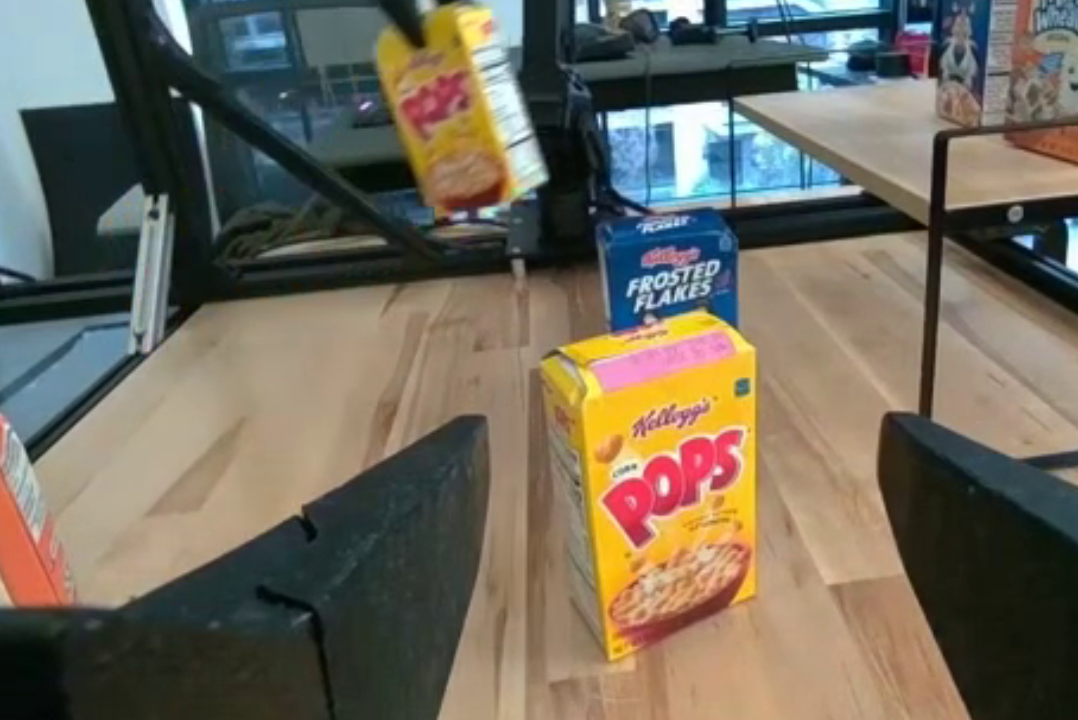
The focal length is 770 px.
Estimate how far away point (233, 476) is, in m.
0.456
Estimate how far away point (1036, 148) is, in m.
0.420
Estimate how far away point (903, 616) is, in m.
0.318
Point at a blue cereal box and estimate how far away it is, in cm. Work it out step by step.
Position in the image: (666, 253)
Edges: (600, 272), (733, 266)
Size in pixels = √((733 - 600)² + (272 - 266)²) = 133 px
Actual size ≈ 7.5 cm
Depth = focal length × actual size / size in pixels = 770 × 7.5 / 133 = 43.4 cm
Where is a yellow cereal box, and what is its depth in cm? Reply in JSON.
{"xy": [649, 386], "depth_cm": 27.1}
